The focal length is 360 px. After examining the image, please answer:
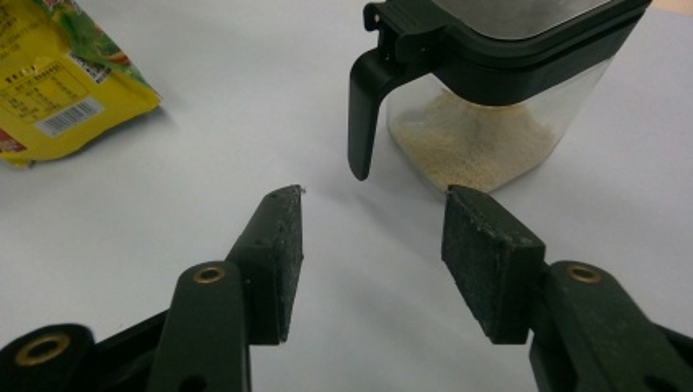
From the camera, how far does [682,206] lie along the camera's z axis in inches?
6.25

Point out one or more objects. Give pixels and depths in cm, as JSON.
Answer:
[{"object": "container", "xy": [491, 90], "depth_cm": 11.5}]

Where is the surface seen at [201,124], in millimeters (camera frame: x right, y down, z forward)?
(-90, -45, 222)

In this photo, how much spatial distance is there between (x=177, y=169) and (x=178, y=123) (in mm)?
38

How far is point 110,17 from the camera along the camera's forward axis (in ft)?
1.004

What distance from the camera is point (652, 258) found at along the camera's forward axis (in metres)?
0.148

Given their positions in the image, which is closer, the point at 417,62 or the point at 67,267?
the point at 417,62

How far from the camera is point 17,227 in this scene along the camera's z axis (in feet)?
0.635

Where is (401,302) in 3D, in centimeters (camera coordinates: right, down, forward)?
(2.4, 4.5, 15.0)

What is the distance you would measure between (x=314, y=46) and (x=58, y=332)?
0.774ft

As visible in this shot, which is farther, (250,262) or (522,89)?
(522,89)

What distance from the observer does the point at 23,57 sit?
17.2 cm

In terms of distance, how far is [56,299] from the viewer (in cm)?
16.8

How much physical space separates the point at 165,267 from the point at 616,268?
7.98 inches

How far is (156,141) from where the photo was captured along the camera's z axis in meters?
0.219

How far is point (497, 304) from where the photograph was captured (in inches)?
2.94

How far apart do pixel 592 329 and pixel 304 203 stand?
0.465 feet

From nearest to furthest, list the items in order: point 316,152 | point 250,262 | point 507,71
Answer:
point 250,262
point 507,71
point 316,152
